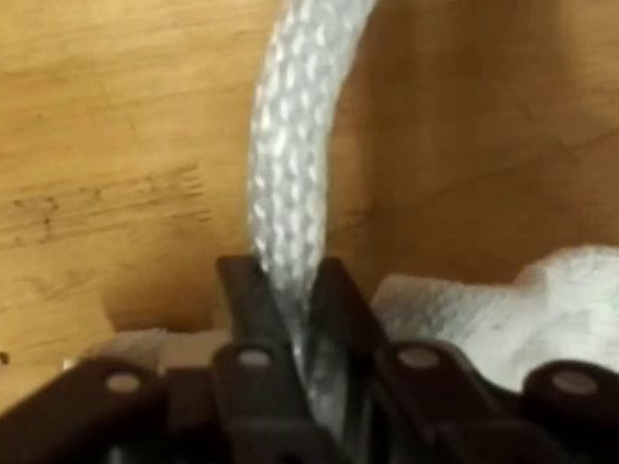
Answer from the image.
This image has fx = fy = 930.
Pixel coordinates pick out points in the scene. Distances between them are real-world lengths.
| distance pixel column 538, row 22 to pixel column 168, row 108 | 10cm |
| range to pixel column 538, row 22 | 26cm |
| sensor-to-pixel column 394, row 431 distance | 12cm |
| pixel column 389, row 27-pixel column 240, row 382 closer to camera | pixel column 240, row 382 |
| pixel column 126, row 411 depth | 11cm |
| pixel column 168, row 108 distance from lens | 28cm |
| pixel column 106, row 70 z-depth | 28cm |
